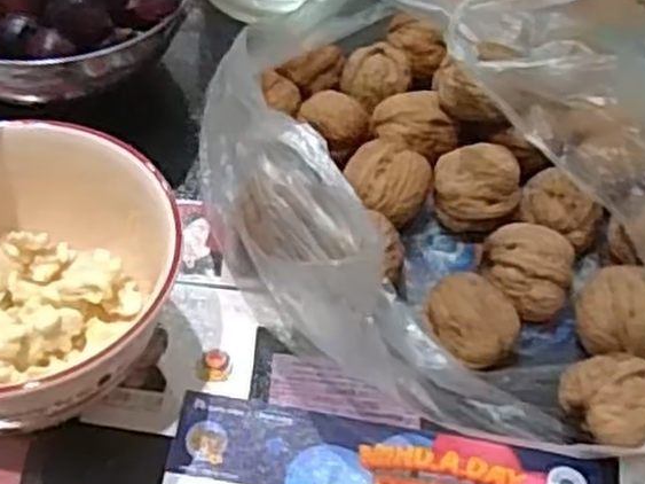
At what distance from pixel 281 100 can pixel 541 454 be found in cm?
18.4

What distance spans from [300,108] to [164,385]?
0.140 metres

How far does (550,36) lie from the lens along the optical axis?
42.6cm

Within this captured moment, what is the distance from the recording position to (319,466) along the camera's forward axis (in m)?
0.328

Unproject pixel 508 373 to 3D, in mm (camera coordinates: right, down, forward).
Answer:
(69, 47, 345)

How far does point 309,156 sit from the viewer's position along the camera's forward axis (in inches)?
10.90

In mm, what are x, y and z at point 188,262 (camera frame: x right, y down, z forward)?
(-58, 7, 378)

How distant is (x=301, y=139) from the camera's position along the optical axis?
0.914 ft

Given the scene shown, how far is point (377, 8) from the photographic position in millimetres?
440

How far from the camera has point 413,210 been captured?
380 mm

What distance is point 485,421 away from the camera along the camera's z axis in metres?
0.336

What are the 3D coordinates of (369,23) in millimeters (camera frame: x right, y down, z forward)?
(23, -111, 439)

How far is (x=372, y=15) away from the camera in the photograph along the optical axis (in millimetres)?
440

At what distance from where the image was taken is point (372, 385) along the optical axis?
349 mm
